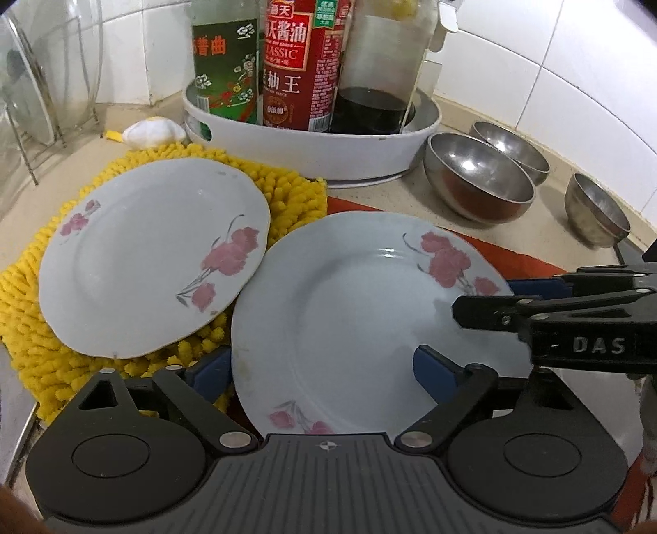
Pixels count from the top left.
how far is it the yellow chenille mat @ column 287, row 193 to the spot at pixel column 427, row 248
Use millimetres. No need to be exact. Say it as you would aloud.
One hundred nine millimetres.
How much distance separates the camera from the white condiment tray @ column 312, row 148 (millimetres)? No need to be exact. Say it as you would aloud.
Two hundred twenty-four millimetres.
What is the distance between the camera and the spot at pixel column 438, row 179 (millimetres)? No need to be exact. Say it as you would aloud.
Two hundred forty-four millimetres.
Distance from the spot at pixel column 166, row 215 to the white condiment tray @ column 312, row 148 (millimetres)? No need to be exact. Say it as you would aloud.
One hundred twenty-one millimetres.
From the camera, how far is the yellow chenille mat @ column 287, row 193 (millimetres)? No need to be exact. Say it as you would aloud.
Two hundred twenty-two millimetres.
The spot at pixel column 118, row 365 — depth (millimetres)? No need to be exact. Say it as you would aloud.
One hundred twenty-six millimetres.
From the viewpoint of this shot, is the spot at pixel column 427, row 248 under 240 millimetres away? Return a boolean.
True
